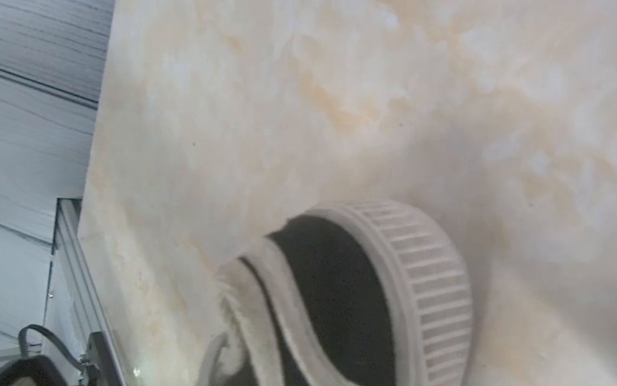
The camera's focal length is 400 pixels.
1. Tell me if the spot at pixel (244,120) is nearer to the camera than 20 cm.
no
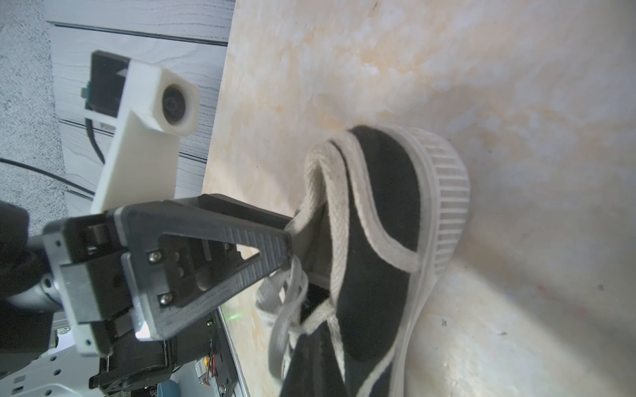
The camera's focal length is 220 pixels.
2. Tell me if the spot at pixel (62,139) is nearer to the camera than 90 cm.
yes
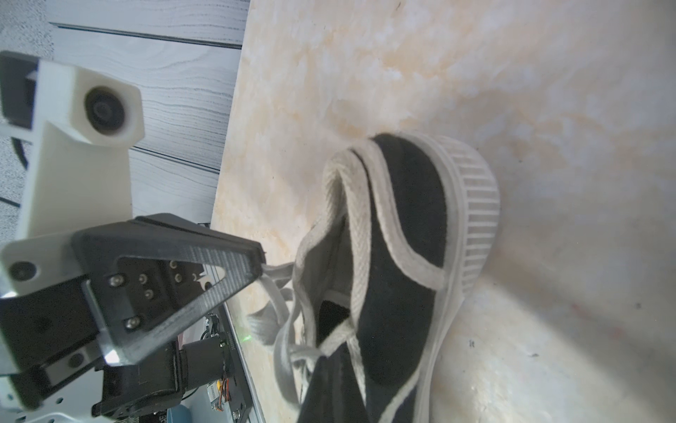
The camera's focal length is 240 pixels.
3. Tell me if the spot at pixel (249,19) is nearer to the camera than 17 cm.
no
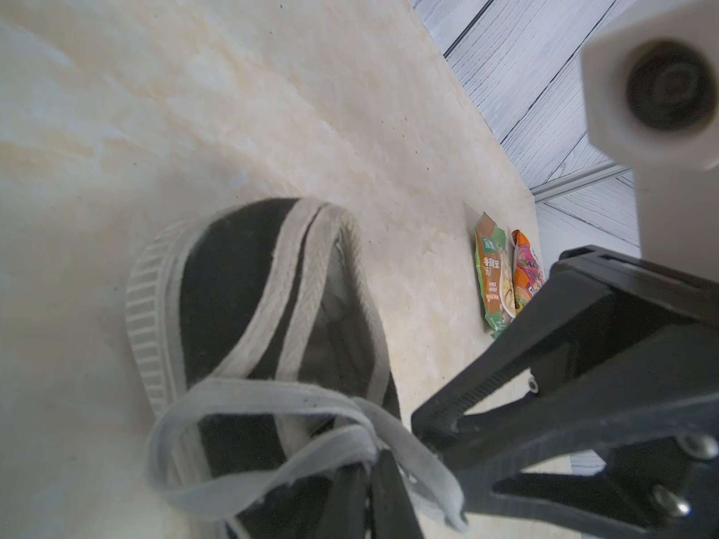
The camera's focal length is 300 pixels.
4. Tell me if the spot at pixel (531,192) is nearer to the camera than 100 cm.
yes
